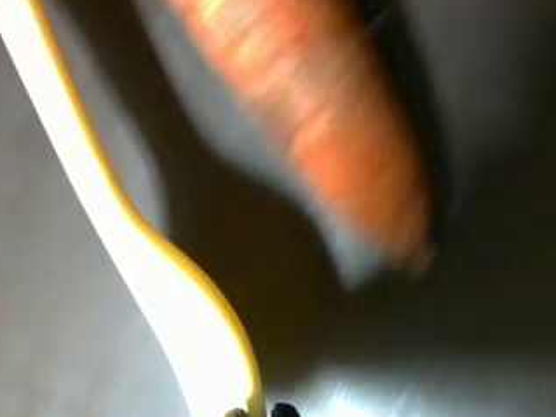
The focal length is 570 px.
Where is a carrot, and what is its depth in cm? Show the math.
Pixel: (328, 74)
Edge pixels: (254, 112), (365, 37)
Size in pixels = √((365 - 254)² + (112 - 37)²) = 134 px
Actual size ≈ 2.2 cm
Depth = focal length × actual size / size in pixels = 570 × 2.2 / 134 = 9.4 cm
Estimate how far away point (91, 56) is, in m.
0.109
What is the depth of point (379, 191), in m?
0.094
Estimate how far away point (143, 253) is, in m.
0.112
